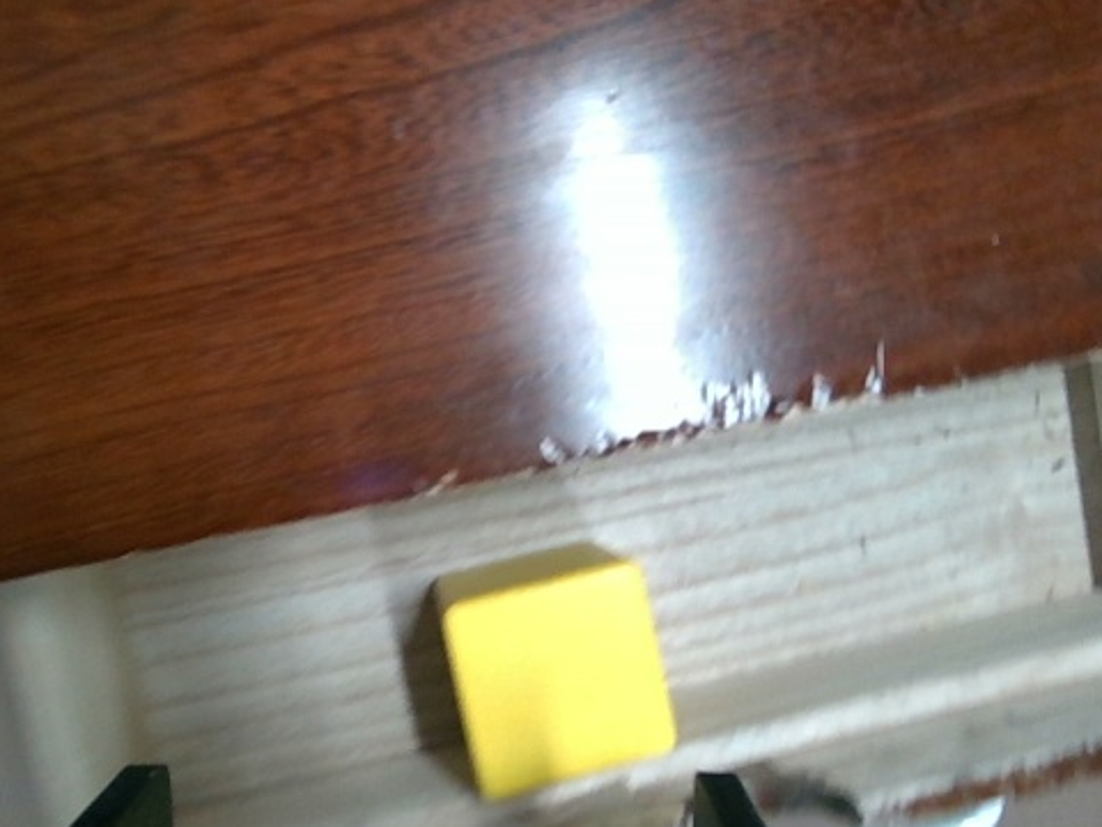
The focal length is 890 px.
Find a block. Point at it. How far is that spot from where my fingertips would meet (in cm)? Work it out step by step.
Where the fingertips would meet: at (440, 793), depth ≈ 16.4 cm
Block: at (549, 667), depth ≈ 21.7 cm
Ahead = object depth − fingertip depth = 21.7 − 16.4 = 5.3 cm
Right of the fingertips ≈ 2.3 cm
Down from the fingertips ≈ -1.2 cm
Distance = √(ahead² + right² + down²) = √(5.3² + 2.3² + (-1.2)²) = 5.9 cm
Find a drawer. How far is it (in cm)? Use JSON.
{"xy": [864, 534], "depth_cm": 27.2}
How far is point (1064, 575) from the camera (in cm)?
27.9
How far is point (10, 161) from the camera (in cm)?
16.2
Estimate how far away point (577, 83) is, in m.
0.172
